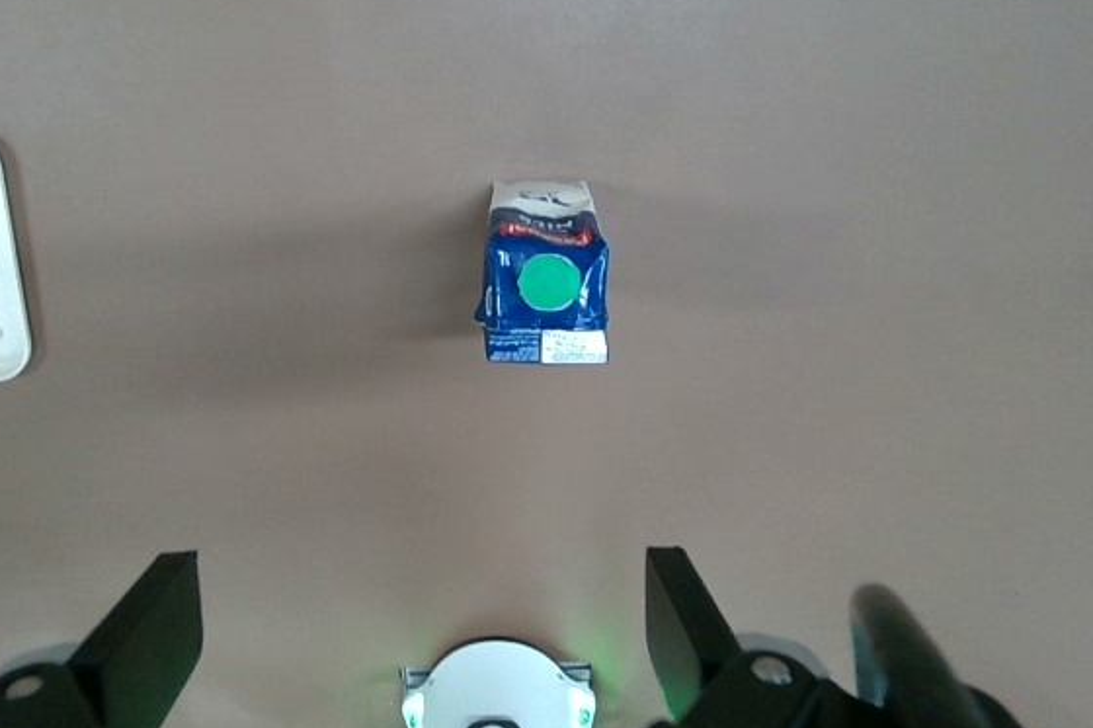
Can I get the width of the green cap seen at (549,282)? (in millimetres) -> 35 millimetres
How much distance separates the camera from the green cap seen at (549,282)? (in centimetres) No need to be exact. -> 43 centimetres
